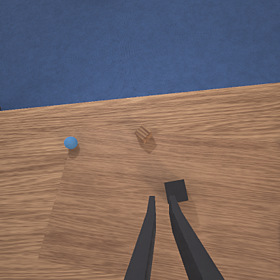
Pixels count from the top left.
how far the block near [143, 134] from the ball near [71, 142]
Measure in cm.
17.4 cm
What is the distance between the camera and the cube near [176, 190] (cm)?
35.4 cm
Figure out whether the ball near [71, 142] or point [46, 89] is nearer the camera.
the ball near [71, 142]
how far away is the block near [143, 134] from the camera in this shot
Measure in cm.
42.2 cm
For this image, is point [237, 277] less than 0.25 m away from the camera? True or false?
false
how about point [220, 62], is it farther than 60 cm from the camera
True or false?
true
